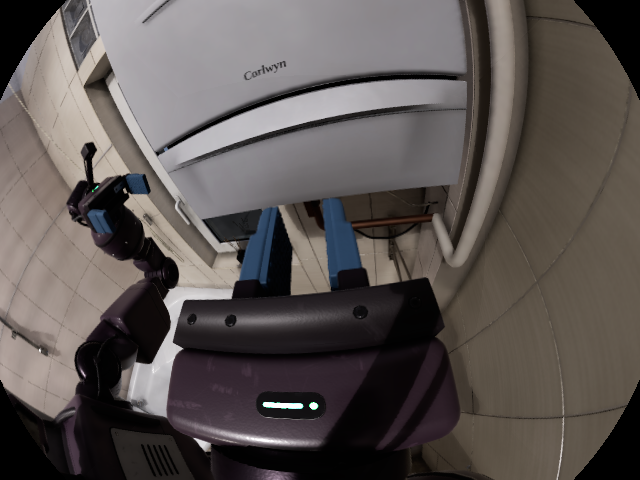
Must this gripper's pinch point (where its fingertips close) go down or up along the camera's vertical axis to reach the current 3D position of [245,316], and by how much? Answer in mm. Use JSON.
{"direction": "down", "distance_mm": 34}

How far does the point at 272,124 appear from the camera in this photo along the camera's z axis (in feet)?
0.641

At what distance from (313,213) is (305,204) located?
1.16 inches

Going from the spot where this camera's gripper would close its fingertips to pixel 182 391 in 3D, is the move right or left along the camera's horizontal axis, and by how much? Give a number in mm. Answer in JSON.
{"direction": "left", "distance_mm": 36}

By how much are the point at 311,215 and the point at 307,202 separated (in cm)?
3.7

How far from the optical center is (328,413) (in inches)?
1.60

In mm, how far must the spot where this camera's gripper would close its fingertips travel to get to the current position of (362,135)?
139

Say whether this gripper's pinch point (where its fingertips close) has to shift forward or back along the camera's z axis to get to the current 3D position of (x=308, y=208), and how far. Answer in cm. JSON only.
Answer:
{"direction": "forward", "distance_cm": 31.0}

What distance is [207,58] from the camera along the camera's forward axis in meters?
0.148

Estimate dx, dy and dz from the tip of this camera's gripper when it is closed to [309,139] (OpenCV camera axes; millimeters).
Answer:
(-3, -101, 80)

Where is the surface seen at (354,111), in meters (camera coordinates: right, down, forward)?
(0.034, -0.126, 0.179)

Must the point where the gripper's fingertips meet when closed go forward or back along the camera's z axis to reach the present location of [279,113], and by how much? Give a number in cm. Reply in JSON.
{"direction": "forward", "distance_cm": 6.1}

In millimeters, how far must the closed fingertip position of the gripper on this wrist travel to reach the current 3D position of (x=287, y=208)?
606

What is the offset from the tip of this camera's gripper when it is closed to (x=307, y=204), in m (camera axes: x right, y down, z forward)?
(-0.017, -0.065, 0.302)

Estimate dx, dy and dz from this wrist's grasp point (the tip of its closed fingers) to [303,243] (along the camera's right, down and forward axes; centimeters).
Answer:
(-5.9, 2.3, 72.7)

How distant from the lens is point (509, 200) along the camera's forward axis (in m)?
0.309

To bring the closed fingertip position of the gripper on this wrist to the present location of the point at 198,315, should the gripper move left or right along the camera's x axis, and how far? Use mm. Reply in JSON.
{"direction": "left", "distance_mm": 37}

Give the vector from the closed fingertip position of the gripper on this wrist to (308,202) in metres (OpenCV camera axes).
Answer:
(-0.015, -0.069, 0.298)

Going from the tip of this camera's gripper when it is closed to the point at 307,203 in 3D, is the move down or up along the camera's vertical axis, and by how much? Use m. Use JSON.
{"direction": "up", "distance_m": 0.067}
